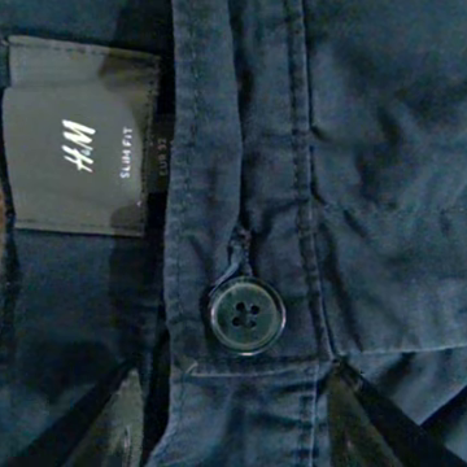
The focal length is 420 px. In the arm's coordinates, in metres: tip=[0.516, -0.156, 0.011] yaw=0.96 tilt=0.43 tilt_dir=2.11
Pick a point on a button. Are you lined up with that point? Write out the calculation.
Button: at (245, 317)
Spot straight below the gripper: (229, 375)
Gap right in the picture ≈ 0.004 m
Gap up in the picture ≈ 0.014 m
Picture right, in the arm's axes = (cos(yaw), sin(yaw)) = (cos(0.96), sin(0.96)) = (0.574, 0.819)
Picture up, in the arm's axes = (-sin(yaw), cos(yaw)) = (-0.819, 0.574)
Move = gap right · picture right + gap up · picture up = 0.004 · (0.574, 0.819) + 0.014 · (-0.819, 0.574) = (-0.009, 0.011) m
Goal = tip + move = (0.516, -0.156) + (-0.009, 0.011) = (0.507, -0.145) m
Distance to move = √((-0.009)² + 0.011²) = 0.014 m
Lined up (within 0.02 m)? 0.014 < 0.02, so yes
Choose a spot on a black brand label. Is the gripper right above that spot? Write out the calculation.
Black brand label: at (78, 153)
Spot straight below the gripper: (229, 375)
Gap right in the picture ≈ -0.033 m
Gap up in the picture ≈ 0.051 m
Picture right, in the arm's axes = (cos(yaw), sin(yaw)) = (cos(0.96), sin(0.96)) = (0.574, 0.819)
Picture up, in the arm's axes = (-sin(yaw), cos(yaw)) = (-0.819, 0.574)
Move = gap right · picture right + gap up · picture up = -0.033 · (0.574, 0.819) + 0.051 · (-0.819, 0.574) = (-0.061, 0.002) m
Goal = tip + move = (0.516, -0.156) + (-0.061, 0.002) = (0.455, -0.154) m
Distance to move = √((-0.061)² + 0.002²) = 0.061 m
Lined up (within 0.02 m)? 0.061 ≥ 0.02, so no
